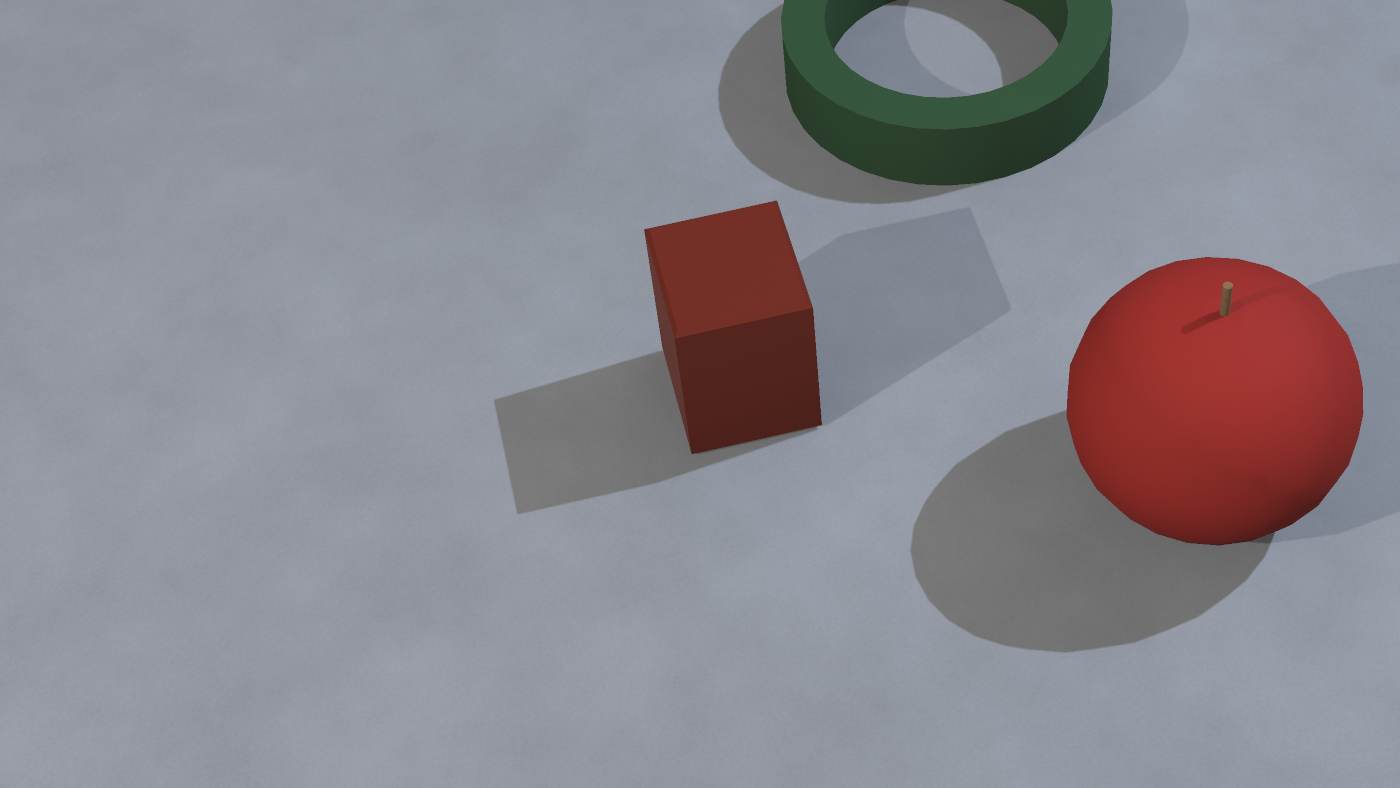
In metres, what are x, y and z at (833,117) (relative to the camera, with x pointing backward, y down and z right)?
(-0.710, -0.085, 0.041)

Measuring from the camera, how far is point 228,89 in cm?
76.8

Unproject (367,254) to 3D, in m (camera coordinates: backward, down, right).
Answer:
(-0.714, -0.043, -0.103)

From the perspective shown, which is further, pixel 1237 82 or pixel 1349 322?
pixel 1237 82

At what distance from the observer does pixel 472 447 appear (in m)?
0.662

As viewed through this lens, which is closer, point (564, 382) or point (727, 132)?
point (564, 382)

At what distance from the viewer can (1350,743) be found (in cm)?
57.7

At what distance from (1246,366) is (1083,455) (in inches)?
2.05

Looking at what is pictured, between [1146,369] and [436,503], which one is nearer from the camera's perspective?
[1146,369]

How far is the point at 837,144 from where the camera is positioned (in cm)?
71.8

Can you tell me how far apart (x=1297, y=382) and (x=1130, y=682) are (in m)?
0.088

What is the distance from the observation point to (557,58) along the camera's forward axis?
76.3cm

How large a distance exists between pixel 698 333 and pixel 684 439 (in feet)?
0.172

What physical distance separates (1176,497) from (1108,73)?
195mm

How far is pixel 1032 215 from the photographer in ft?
2.296

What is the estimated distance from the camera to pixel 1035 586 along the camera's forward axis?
0.615m

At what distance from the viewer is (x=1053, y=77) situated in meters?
0.703
